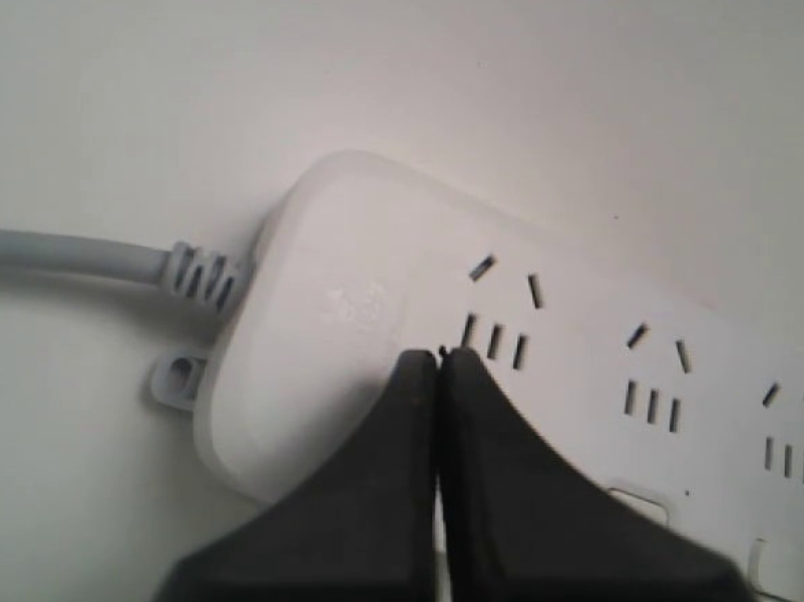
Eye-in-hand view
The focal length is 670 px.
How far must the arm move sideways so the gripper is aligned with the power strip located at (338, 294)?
Estimate: 0.8 in to the left.

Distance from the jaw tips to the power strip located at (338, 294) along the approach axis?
I'd say 1.0 in.

